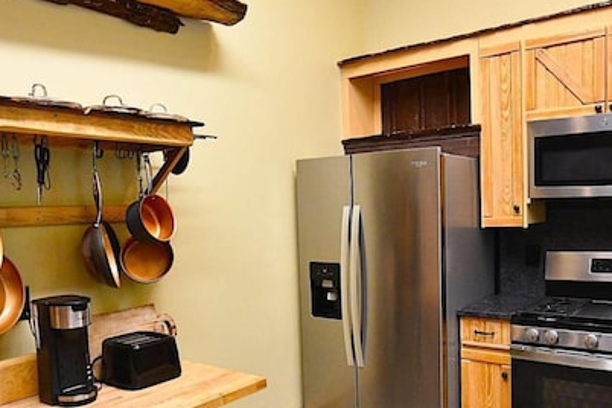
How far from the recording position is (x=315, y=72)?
337cm

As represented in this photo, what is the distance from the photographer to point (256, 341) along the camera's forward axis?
2917 millimetres

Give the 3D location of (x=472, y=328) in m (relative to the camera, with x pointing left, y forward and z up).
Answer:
(-0.84, 2.67, -0.62)

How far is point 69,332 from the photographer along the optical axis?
1.94 meters

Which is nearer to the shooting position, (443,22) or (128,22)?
(128,22)

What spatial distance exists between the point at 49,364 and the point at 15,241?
48 centimetres

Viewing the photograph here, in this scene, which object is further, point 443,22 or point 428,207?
point 443,22

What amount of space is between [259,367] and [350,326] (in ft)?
1.77

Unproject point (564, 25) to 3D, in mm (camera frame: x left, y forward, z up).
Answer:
(-1252, 2632, 864)

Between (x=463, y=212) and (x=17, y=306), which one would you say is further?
(x=463, y=212)

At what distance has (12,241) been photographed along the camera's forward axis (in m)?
2.07

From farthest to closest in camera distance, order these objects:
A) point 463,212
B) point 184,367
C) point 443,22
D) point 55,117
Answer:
point 443,22 > point 463,212 > point 184,367 > point 55,117

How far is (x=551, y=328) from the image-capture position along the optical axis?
2.38 m

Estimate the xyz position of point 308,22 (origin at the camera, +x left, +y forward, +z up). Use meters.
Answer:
(-0.02, 3.33, 1.07)

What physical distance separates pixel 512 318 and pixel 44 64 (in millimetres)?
2249

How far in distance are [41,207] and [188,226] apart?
65cm

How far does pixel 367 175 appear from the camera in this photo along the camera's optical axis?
282cm

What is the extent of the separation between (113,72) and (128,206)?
0.56 metres

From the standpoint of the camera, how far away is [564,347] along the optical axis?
234cm

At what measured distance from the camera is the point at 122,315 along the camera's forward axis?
2268 mm

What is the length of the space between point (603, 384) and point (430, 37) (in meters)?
2.32

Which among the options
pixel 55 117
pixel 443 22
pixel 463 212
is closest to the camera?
pixel 55 117

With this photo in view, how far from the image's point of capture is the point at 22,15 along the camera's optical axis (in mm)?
2142
